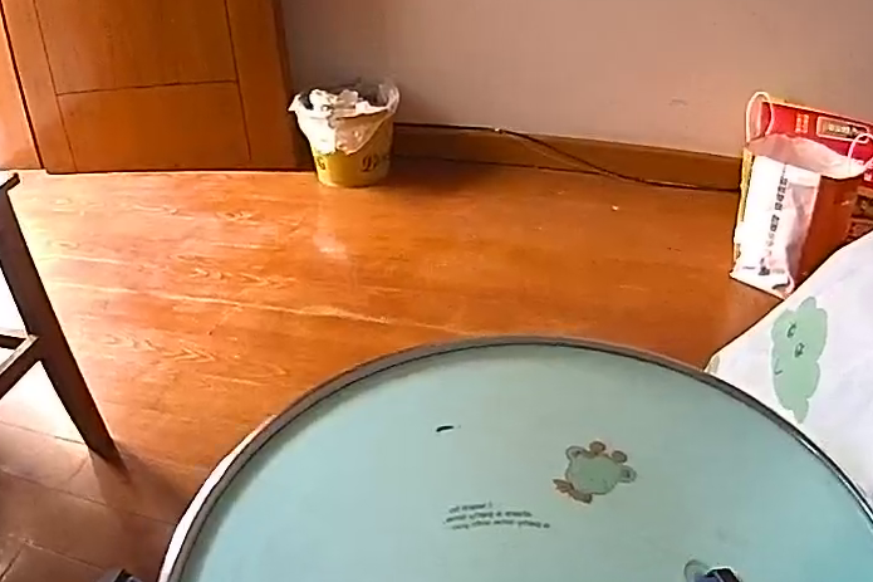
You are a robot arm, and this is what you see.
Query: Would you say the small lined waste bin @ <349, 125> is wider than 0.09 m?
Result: yes
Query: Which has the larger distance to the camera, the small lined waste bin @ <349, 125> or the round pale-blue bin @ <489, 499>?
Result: small lined waste bin
